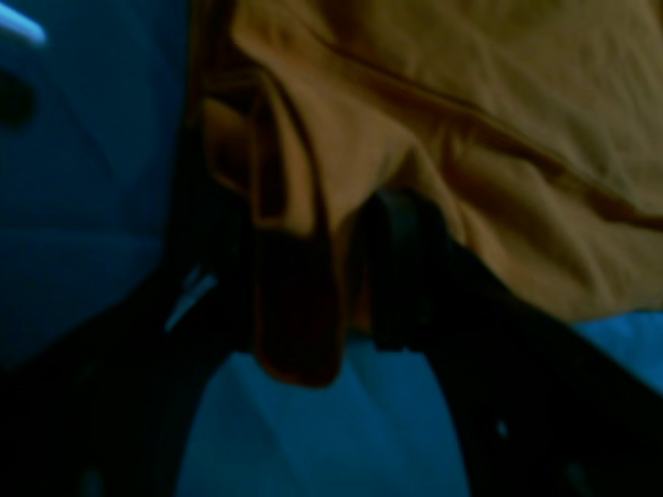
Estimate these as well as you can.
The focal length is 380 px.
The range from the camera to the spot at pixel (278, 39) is 4.5 in.
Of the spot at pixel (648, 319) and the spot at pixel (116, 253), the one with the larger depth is the spot at pixel (648, 319).
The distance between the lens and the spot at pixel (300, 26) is 4.7 in.
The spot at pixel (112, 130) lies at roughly 4.1 in from the camera.
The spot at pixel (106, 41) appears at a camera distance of 4.1 in.
